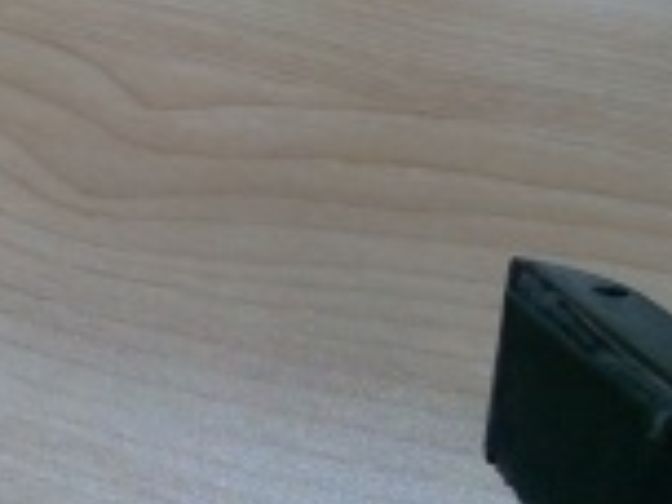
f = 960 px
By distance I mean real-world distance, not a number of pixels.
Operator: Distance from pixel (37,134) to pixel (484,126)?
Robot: 88 millimeters
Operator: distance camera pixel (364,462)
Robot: 154 millimeters
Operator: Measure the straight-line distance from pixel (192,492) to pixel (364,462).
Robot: 27 millimeters
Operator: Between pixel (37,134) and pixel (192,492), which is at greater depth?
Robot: pixel (37,134)
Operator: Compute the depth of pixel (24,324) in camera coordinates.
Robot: 163 millimeters
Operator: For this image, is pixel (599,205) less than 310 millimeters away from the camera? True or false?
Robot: true
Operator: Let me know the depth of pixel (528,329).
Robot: 100 millimeters
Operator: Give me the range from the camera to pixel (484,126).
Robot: 196 millimeters
